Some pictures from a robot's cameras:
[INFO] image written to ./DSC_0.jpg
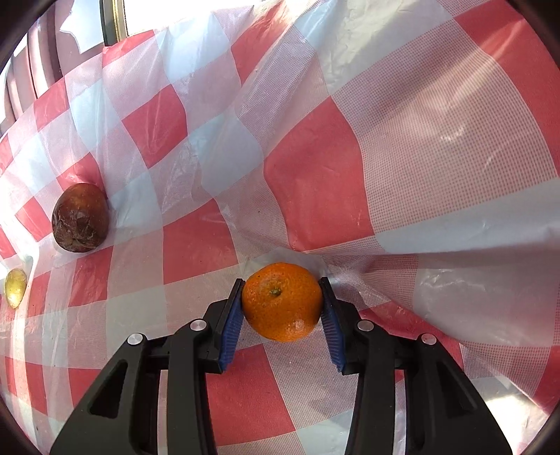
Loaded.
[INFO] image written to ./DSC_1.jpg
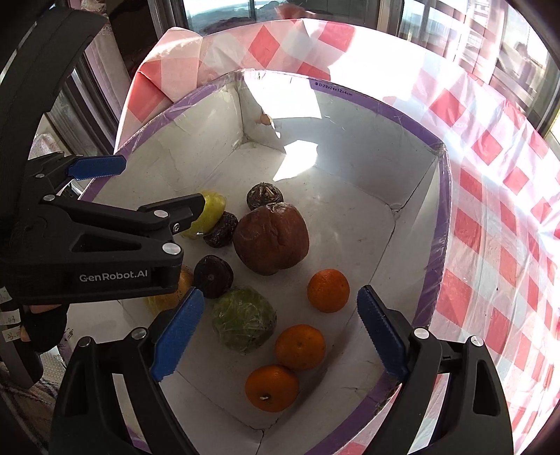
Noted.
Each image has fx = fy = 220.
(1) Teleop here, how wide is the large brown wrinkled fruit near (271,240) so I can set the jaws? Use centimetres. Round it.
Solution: 6 cm
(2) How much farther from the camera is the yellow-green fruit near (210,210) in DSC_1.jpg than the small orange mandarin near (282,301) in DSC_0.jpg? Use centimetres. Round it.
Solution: 12 cm
